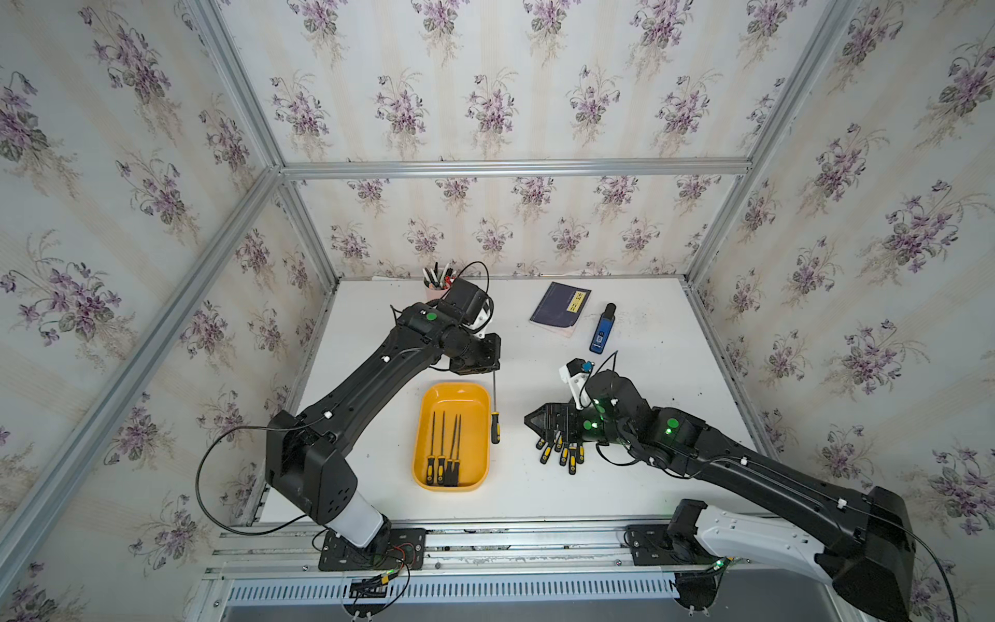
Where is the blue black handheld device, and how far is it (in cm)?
(598, 343), 103.5 cm
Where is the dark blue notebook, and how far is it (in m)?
(558, 312), 1.124 m
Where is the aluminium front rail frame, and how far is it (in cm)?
(527, 575), 72.7 cm
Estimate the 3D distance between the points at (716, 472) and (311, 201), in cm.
110.3
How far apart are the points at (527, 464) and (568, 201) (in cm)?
70.7
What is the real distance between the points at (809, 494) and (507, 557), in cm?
52.9
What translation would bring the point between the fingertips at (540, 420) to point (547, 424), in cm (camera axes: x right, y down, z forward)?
0.1, -2.1, -9.9
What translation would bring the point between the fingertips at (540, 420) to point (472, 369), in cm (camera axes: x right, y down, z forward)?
-13.1, -10.7, -4.7
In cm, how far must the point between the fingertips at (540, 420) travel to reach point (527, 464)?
17.6
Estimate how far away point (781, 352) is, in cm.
91.0
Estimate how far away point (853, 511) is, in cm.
42.1
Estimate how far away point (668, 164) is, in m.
0.986
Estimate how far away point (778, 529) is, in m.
0.536
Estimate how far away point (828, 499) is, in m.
0.434
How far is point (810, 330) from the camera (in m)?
0.841
